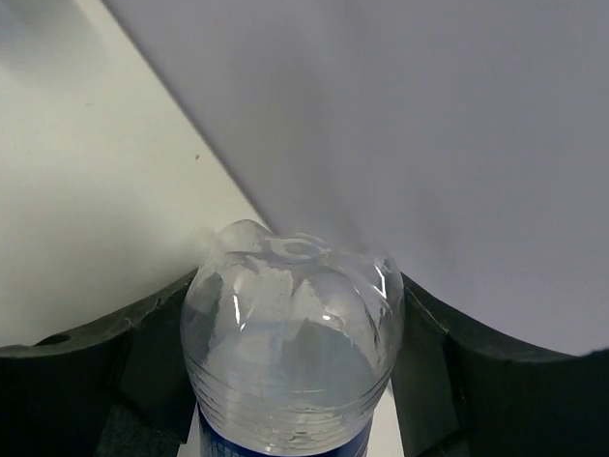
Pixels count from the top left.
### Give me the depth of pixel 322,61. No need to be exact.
~10 centimeters

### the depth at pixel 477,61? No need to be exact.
~8 centimeters

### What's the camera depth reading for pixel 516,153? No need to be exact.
~10 centimeters

